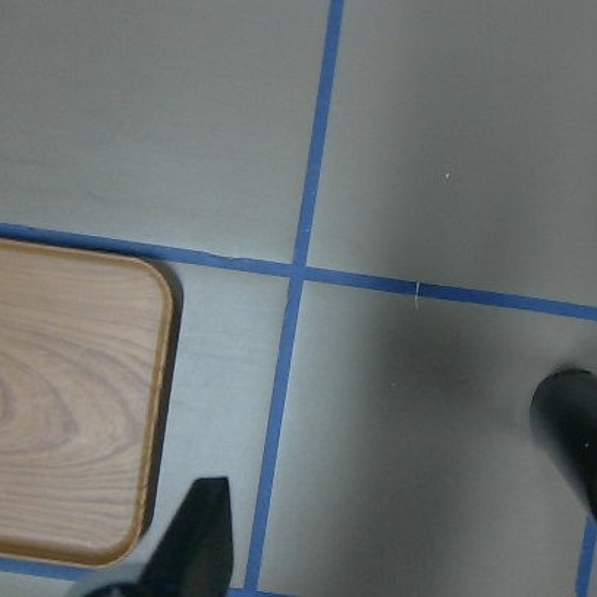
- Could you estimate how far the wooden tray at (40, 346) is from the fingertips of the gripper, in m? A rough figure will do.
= 0.41
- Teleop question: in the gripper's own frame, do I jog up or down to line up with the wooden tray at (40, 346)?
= down
